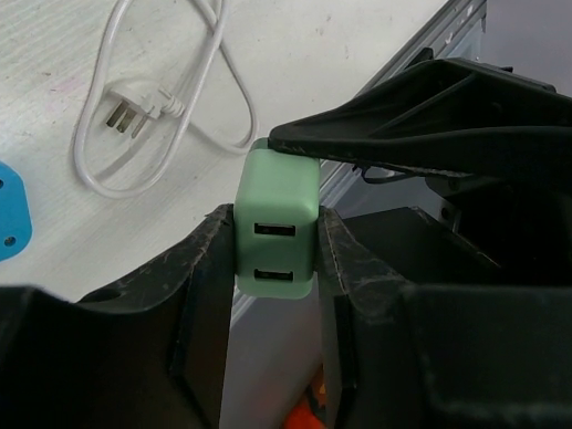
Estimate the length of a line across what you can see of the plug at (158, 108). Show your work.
Real size ≈ 4.5 cm
Edge pixels: (115, 108), (184, 108)
Size in the image = 184 - 115 = 69 px
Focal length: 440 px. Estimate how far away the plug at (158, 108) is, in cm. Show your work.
Distance = focal length * real size / size in the image = 440 * 4.5 / 69 = 28.7 cm
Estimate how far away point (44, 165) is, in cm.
26.2
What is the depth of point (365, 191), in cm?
59.5
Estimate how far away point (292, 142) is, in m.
0.150
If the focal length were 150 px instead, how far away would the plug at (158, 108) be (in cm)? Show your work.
Distance = focal length * real size / size in the image = 150 * 4.5 / 69 = 9.8 cm
